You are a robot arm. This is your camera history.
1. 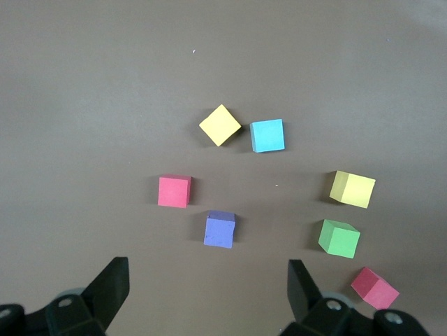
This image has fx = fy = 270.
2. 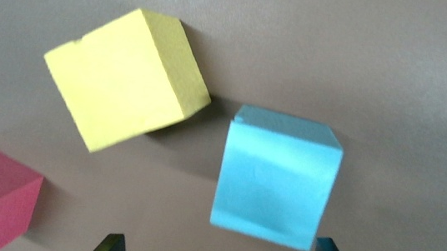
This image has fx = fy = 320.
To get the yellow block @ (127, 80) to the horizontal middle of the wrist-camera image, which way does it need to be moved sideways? Right
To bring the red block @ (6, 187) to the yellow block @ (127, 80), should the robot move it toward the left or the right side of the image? Right
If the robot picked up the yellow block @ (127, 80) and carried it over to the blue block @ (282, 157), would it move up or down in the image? Down
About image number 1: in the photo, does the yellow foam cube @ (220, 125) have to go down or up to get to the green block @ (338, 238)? Down
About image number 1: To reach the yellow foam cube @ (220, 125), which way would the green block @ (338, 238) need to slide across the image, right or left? Left
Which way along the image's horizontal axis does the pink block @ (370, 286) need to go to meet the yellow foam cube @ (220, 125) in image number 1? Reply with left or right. Left
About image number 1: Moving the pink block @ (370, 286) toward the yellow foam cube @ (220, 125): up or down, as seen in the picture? Up
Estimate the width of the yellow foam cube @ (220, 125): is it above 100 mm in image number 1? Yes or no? No
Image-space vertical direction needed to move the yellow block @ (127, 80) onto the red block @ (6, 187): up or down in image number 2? Down
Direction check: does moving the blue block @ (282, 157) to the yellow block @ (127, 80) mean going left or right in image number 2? Left
